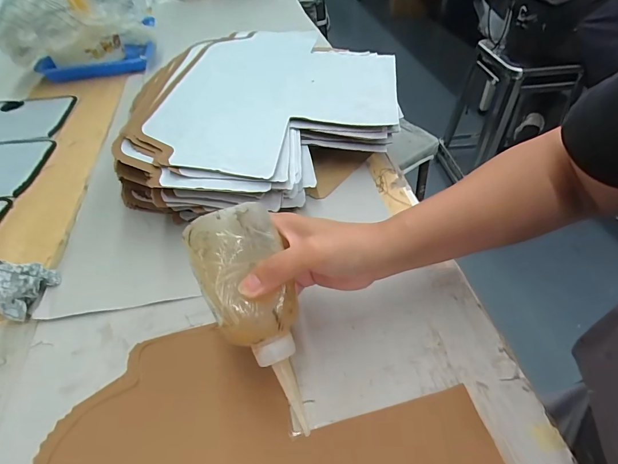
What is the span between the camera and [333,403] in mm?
295

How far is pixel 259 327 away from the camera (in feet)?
0.877

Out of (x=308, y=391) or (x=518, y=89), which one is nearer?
(x=308, y=391)

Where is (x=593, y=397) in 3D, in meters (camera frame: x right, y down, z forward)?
(0.171, 0.099, 0.232)

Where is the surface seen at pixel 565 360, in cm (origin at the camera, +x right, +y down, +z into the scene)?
(82.8, 41.5, 124.6)

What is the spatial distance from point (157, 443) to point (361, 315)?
0.191 metres

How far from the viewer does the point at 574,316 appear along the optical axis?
1.262 m

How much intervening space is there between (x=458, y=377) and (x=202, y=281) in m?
0.208

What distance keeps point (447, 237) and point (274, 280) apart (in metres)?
0.144

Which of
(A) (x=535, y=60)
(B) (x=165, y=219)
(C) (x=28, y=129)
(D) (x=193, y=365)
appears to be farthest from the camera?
(A) (x=535, y=60)

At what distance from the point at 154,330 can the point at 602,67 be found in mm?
1426

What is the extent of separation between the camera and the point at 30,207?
485 mm

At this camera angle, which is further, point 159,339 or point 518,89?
point 518,89

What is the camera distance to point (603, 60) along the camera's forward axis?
114.8 centimetres

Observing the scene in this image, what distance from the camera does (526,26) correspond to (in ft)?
3.682

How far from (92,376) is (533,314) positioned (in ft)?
4.422

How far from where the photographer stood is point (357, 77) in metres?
0.529

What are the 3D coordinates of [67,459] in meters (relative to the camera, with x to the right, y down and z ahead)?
(-0.173, 0.164, 0.277)

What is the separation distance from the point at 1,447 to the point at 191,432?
13.8 cm

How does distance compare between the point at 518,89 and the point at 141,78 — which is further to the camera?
the point at 518,89

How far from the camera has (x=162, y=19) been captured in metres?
1.137

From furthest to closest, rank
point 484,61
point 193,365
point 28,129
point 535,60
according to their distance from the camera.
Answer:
point 484,61 → point 535,60 → point 28,129 → point 193,365

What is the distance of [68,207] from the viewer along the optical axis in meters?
0.486
